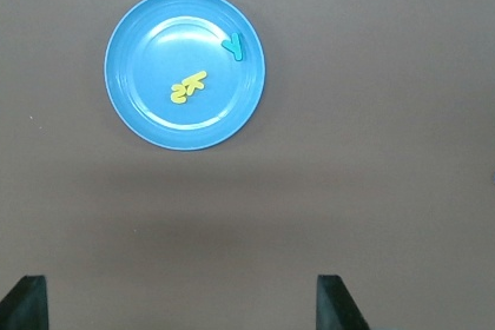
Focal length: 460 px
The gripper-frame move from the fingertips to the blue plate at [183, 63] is 3 cm to the left, 9 cm up and 43 cm forward.
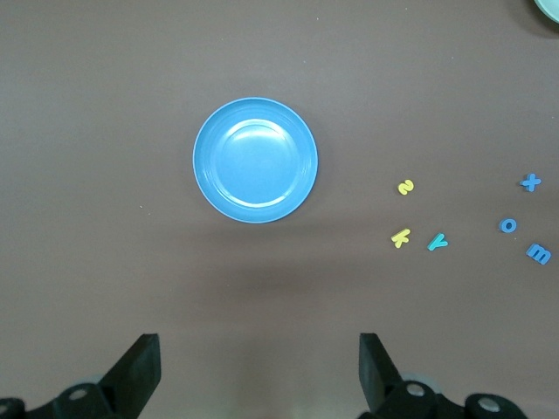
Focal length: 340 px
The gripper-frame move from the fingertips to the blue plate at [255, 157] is 3 cm to the left, 12 cm up and 40 cm forward.
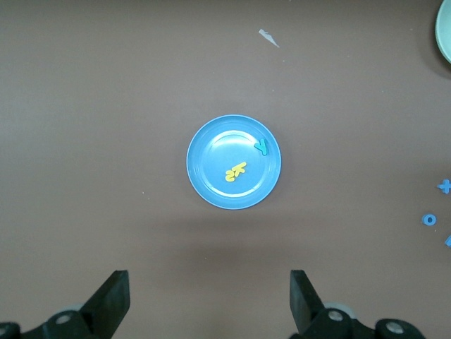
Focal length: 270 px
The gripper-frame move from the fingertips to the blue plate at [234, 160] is 2 cm to the right, 5 cm up and 43 cm forward.
